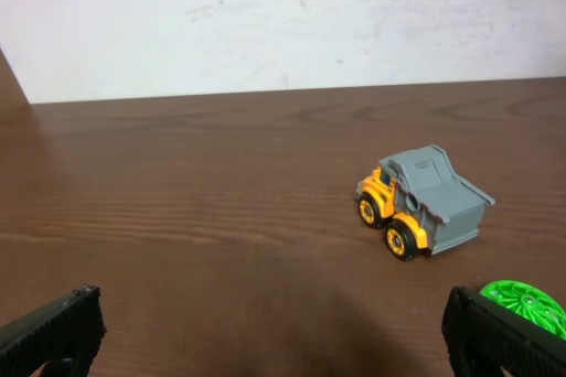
Q1. How much jaw opening does the truck require? Report lengths in mm. Roughly is fine.
A1. 90

Q2. How far from the green disc at pixel x=521, y=298 is the truck at pixel x=420, y=202? Report lengths in mm. Roughly is fine.
A2. 87

Q3. How far does the camera sit from the truck? Report lengths in mm. Roughly is fine.
A3. 266

